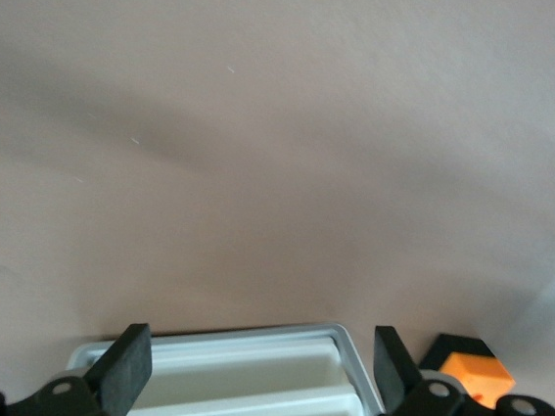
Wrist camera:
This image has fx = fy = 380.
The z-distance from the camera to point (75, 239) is 34.1 centimeters.
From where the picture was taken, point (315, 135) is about 32.5 centimeters away.
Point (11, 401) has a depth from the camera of 42.4 centimeters.
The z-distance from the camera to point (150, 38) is 27.2 centimeters.
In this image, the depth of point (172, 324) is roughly 40.5 centimeters.
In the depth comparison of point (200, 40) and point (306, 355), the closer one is point (200, 40).
